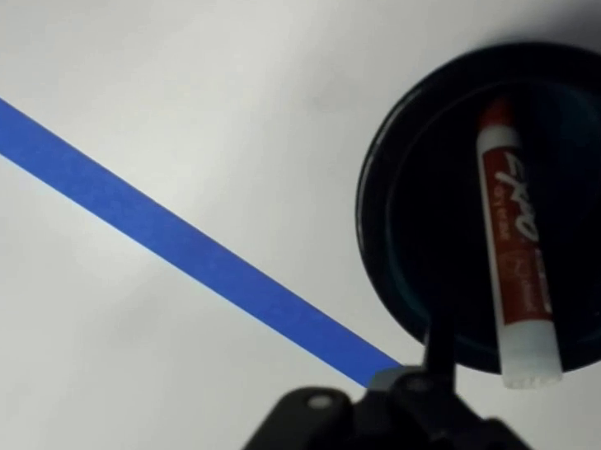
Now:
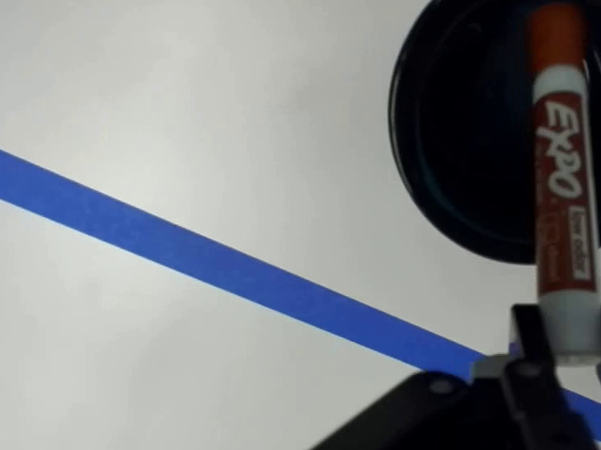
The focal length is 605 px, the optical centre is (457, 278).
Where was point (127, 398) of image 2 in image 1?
[79, 365]
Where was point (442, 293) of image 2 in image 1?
hidden
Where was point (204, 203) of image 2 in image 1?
[193, 188]
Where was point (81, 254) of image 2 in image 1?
[54, 212]
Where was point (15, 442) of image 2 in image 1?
out of view
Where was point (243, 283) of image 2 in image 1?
[219, 278]
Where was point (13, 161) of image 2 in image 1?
out of view
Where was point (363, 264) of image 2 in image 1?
[348, 285]
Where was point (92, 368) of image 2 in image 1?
[48, 329]
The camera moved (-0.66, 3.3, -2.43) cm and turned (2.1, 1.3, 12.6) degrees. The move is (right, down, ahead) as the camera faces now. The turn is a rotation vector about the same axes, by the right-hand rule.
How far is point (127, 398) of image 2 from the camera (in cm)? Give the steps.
In image 1: (79, 365)
Lens distortion: small
Without the rotation = (79, 365) rotated by (-2.1, -1.3, -12.6) degrees = (88, 473)
Disparity in y = 473 − 398 = 75 px
Pixels from centre = 473 − 278 = 195 px
Depth = (focal length × move down − pixels from centre × move ahead) ÷ disparity = (605 × 3.3 − 195 × (-2.43)) ÷ 75 = (1996.5 − (-473.85)) ÷ 75 = 2470.35 ÷ 75 = 32.9 cm
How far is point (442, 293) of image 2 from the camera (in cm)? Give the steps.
In image 1: hidden, so can't triangulate
Depth ≈ 32.2 cm
